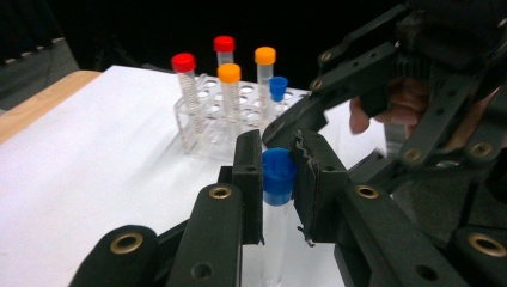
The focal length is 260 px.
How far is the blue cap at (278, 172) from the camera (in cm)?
9.8
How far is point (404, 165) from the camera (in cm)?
11.2
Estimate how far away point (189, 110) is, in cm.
28.9
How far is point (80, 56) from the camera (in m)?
1.271
